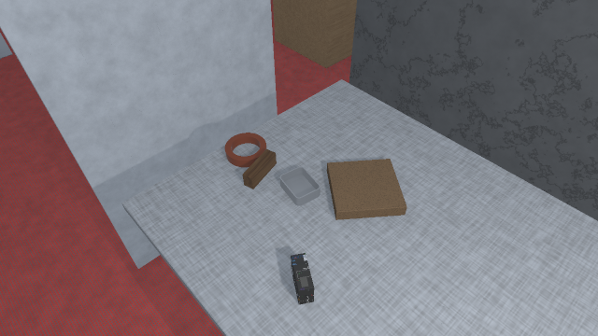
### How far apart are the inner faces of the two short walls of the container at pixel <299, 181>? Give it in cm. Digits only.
8.1

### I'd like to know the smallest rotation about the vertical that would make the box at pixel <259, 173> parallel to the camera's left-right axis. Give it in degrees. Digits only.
59

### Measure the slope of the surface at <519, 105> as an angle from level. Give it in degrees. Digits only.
90

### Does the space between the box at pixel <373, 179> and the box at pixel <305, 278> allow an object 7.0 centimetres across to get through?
Yes

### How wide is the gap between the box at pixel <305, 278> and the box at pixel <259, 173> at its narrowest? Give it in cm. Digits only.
23.7

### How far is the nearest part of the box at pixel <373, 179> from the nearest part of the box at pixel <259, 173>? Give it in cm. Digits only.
13.0

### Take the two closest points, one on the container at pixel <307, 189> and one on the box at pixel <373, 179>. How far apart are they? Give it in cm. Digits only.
2.6

